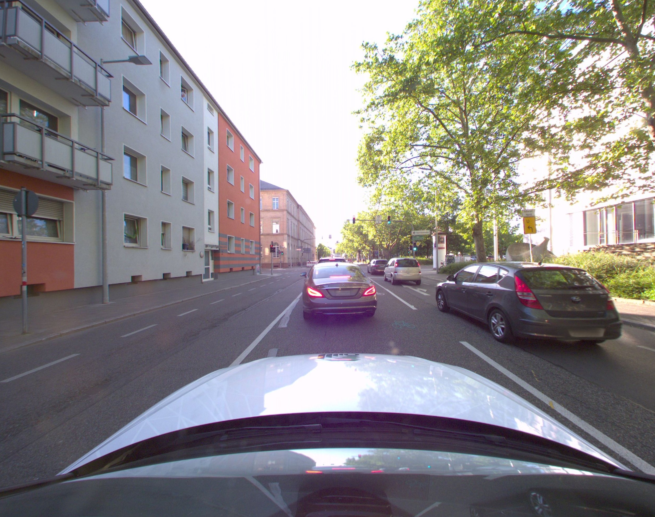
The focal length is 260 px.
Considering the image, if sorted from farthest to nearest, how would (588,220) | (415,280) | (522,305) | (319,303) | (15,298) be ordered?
(588,220) > (415,280) > (15,298) > (319,303) > (522,305)

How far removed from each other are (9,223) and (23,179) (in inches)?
48.9

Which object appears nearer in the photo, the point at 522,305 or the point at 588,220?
the point at 522,305

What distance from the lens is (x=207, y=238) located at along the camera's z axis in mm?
16969

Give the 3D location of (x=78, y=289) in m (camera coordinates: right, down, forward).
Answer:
(-8.32, 1.01, 8.80)

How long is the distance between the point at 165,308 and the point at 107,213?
4.26 meters

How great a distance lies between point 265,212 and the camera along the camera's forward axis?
148 ft

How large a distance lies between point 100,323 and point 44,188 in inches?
174

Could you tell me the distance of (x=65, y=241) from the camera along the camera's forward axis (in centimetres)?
849

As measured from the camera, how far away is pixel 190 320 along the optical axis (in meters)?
7.03

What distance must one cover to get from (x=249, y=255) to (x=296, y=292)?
14.2 meters

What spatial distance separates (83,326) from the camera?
253 inches

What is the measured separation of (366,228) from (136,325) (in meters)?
49.5

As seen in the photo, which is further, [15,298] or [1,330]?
[15,298]

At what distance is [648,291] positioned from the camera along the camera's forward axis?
7.00 m

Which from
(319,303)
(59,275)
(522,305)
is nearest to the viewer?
(522,305)

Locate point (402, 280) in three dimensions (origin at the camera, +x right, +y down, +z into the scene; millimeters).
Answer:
(4436, 1286, 14793)

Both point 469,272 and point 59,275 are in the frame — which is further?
point 59,275

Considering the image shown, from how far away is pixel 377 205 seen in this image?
52.7 meters

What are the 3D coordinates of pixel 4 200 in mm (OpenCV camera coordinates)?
(-8558, -1525, 7015)

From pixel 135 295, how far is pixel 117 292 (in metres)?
0.85

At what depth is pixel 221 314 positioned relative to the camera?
25.0 ft

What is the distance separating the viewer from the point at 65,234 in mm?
8496
